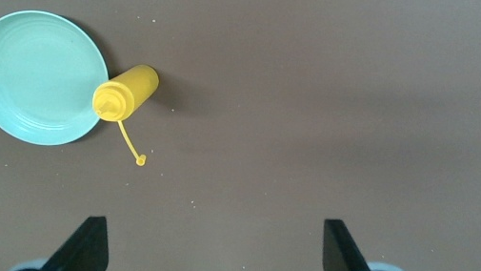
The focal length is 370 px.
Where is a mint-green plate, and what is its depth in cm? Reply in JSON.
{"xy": [38, 70], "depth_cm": 54.4}
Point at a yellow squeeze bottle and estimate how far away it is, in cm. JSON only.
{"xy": [117, 98], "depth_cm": 40.9}
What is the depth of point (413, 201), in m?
0.605
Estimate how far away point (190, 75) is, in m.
0.552
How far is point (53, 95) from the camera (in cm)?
55.4
